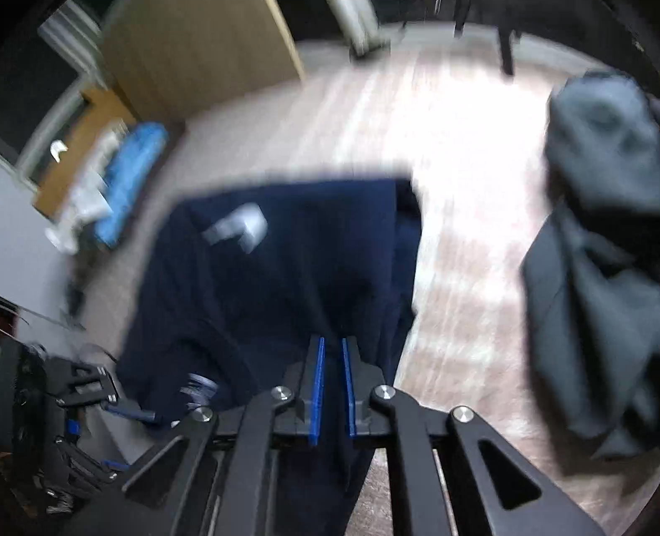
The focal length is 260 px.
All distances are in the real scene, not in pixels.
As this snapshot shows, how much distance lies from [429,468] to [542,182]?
0.837 ft

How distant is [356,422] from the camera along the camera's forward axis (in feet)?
0.213

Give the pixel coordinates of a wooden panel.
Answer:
(198, 52)

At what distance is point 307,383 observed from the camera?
0.080 metres

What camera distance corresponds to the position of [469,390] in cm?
14.2

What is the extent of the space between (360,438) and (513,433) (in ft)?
0.465

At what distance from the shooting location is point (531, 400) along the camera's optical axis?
118 mm

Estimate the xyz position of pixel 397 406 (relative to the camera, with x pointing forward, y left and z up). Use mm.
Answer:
(65, -20, -40)

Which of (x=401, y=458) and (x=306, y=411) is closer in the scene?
(x=401, y=458)

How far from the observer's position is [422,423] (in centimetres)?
5.8

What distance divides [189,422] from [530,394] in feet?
0.641

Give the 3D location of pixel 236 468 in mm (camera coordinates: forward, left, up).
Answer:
(43, 22, -46)

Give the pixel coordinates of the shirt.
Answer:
(269, 281)

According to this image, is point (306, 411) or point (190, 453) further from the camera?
point (306, 411)

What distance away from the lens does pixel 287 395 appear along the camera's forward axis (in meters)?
0.073

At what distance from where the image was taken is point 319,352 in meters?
0.103

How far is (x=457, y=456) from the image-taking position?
4.8cm

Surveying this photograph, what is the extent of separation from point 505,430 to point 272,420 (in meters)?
0.161

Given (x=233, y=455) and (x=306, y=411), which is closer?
(x=233, y=455)
